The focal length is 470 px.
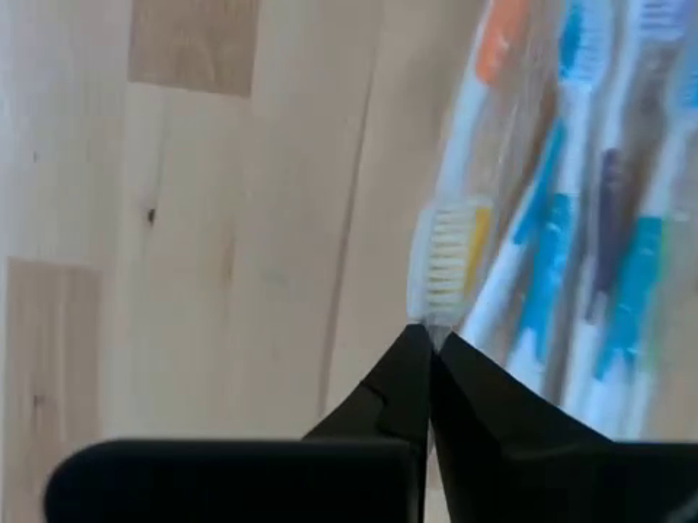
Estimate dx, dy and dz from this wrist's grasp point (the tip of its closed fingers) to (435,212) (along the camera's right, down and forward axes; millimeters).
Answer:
(14, -37, 66)

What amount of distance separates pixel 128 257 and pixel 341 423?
0.156m

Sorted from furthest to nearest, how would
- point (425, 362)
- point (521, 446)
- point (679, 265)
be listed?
point (679, 265) → point (425, 362) → point (521, 446)

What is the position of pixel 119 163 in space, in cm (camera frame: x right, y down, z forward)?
(-8.7, -3.7, 18.6)

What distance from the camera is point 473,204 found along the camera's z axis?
6.75 inches

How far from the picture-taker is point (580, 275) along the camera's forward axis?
16.0 cm

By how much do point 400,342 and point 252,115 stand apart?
0.391 ft

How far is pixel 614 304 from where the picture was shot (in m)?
0.159

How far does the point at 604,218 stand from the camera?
15.6 centimetres

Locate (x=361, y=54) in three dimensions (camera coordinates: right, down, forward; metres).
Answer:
(0.005, -0.075, 0.171)

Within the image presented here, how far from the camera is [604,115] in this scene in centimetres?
15.0

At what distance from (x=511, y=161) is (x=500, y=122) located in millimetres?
15

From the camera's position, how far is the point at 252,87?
0.579ft

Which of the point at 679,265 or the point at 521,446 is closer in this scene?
the point at 521,446

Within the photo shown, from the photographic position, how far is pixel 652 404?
0.180 m

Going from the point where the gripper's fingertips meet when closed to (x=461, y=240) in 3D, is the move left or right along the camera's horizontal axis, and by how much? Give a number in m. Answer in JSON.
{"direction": "right", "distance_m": 0.024}

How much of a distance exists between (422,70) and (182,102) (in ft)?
0.293

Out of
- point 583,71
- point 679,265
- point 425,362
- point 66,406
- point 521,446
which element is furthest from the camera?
point 66,406

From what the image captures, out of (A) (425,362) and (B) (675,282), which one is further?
(B) (675,282)

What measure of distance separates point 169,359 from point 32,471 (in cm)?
8.1

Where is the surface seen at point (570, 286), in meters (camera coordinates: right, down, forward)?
(0.078, 0.009, 0.161)

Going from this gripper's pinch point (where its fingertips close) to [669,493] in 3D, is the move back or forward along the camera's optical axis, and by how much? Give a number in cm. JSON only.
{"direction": "back", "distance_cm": 7.4}

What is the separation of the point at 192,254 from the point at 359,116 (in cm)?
8.3

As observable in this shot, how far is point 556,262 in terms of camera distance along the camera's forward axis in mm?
159

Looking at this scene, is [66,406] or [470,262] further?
[66,406]

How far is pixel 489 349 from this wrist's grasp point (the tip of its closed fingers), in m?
0.076

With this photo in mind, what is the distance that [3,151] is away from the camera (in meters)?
0.189
